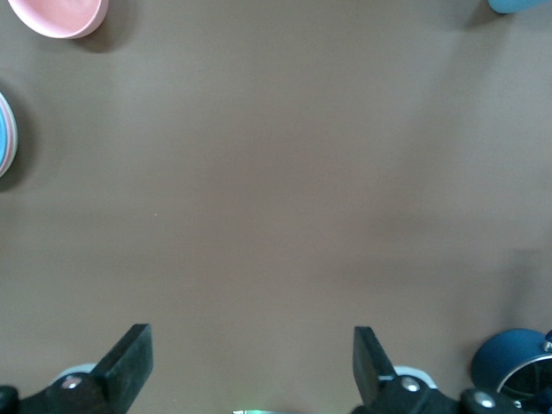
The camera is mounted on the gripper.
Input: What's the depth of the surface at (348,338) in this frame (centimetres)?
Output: 61.4
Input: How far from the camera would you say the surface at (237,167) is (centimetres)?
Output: 55.5
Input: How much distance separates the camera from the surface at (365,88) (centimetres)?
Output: 51.8
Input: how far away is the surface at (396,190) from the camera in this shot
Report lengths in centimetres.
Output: 55.0
